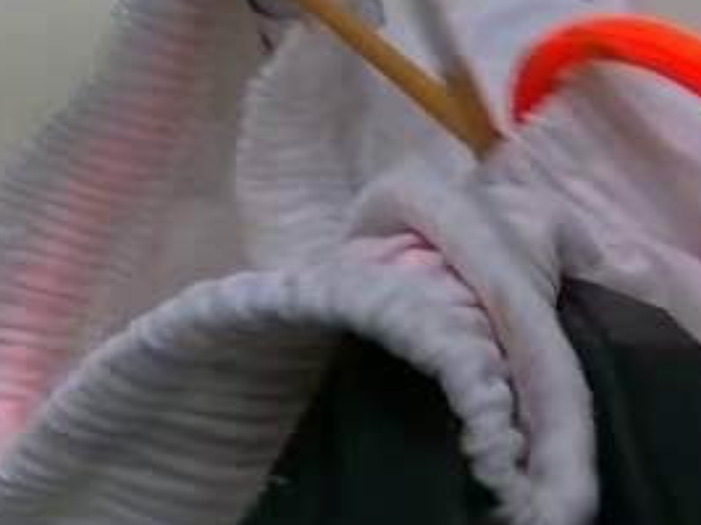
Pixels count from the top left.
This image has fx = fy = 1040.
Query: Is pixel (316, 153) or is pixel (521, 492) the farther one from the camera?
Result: pixel (316, 153)
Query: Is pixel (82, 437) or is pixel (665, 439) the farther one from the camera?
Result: pixel (82, 437)
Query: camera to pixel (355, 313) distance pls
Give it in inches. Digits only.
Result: 2.7
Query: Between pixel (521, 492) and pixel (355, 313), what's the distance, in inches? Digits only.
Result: 0.6
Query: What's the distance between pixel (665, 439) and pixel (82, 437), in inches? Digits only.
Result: 1.9
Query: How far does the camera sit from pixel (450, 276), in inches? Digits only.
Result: 2.9
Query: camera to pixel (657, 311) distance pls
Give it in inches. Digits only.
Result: 3.1
